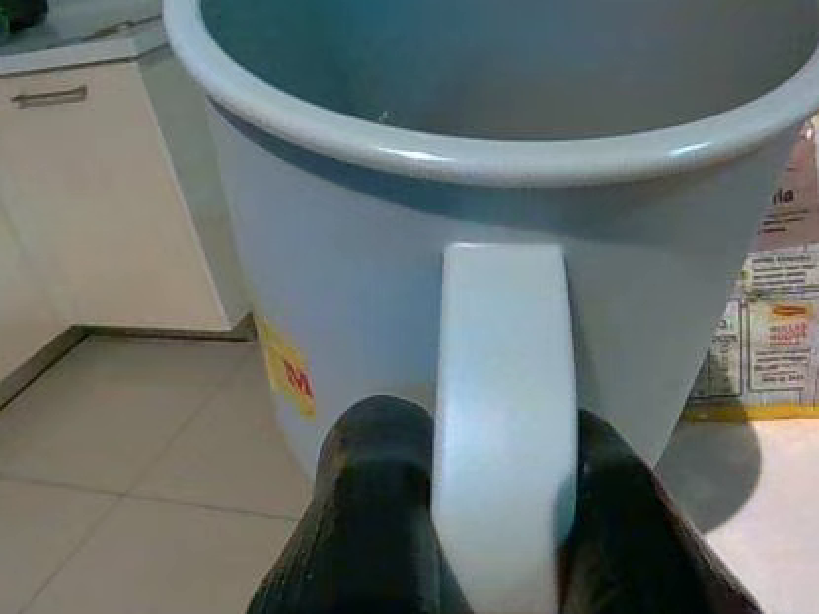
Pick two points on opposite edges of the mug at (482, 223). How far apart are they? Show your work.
Actual span ~ 7.9 cm
Edges: (198, 80), (708, 338)
Span in pixels = sqrt((708 - 198)**2 + (338 - 80)**2) = 572 px
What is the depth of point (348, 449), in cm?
8.2
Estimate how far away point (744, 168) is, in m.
0.089
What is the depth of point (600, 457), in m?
0.079
